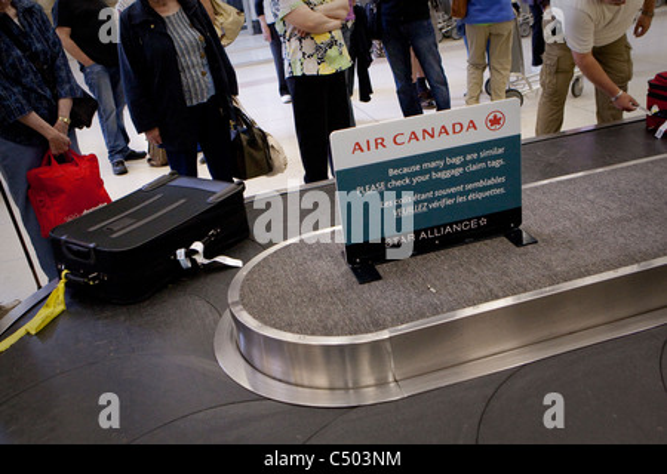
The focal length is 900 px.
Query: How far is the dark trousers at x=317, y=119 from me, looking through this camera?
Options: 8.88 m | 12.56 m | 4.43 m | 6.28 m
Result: 4.43 m
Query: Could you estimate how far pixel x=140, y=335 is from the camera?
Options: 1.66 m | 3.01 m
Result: 3.01 m
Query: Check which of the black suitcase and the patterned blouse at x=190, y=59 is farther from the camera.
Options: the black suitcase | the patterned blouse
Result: the patterned blouse
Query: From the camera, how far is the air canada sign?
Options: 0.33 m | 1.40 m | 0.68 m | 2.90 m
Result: 2.90 m
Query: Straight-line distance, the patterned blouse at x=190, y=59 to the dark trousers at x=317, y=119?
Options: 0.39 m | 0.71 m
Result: 0.71 m
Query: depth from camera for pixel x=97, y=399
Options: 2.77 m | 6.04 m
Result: 2.77 m
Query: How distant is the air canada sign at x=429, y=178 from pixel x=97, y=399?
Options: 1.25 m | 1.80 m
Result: 1.25 m
